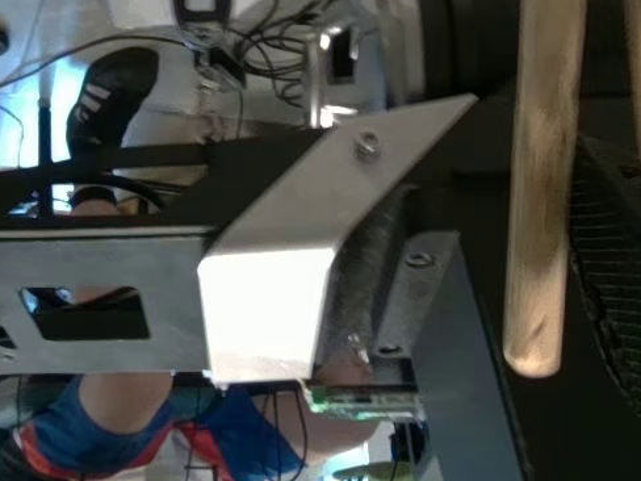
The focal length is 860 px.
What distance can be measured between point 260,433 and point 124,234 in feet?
4.089

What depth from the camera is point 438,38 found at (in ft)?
1.242

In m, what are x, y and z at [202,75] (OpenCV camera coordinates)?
(-0.195, -0.268, 1.363)

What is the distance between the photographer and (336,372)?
0.429 m

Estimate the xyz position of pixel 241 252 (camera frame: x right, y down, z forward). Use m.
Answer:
(-0.031, 0.005, 0.317)

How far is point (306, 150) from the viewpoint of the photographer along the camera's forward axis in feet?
1.098

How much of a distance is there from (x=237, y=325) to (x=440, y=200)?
9.9 centimetres

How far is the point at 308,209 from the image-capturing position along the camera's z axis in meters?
0.324

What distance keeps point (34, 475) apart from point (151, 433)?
0.250 metres

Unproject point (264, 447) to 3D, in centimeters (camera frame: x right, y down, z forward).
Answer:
(-10.6, 36.6, 151.9)

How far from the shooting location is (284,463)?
1561 mm

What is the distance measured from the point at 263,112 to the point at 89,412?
0.594 metres

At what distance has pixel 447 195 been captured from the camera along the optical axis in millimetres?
329

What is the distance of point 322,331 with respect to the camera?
0.374 metres

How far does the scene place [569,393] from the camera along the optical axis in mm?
294

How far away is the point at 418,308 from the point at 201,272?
0.326 ft

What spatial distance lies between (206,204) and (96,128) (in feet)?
3.755

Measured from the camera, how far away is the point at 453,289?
0.333 meters
